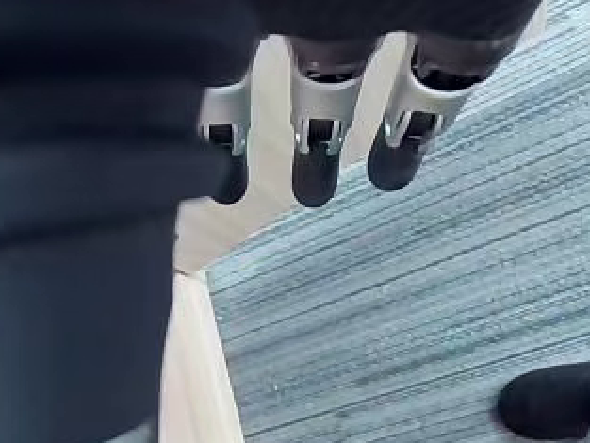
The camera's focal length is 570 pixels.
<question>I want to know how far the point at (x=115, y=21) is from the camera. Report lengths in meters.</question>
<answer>approximately 0.058 meters</answer>
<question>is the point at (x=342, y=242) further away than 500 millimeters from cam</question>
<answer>yep</answer>
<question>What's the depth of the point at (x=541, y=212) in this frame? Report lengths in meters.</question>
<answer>approximately 0.575 meters</answer>
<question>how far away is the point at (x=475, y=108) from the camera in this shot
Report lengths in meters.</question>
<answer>approximately 0.628 meters</answer>
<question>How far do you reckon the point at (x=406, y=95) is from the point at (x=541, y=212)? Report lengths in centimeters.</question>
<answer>approximately 47.0 centimeters</answer>
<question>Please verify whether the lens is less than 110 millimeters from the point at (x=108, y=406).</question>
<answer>yep</answer>
